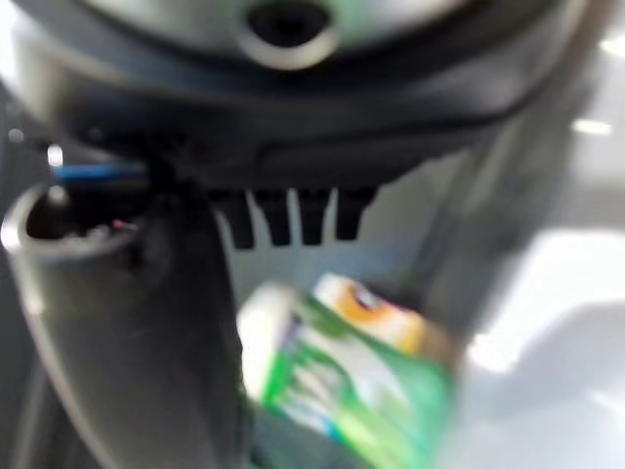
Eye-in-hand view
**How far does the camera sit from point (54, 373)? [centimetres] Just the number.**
6.3

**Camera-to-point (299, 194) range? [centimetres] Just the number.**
12.0

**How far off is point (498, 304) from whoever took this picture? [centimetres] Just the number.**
12.5

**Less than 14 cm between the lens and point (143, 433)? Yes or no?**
Yes.

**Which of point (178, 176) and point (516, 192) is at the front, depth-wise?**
point (178, 176)

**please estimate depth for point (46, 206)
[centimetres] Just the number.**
5.8

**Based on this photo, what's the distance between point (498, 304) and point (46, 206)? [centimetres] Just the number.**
15.2

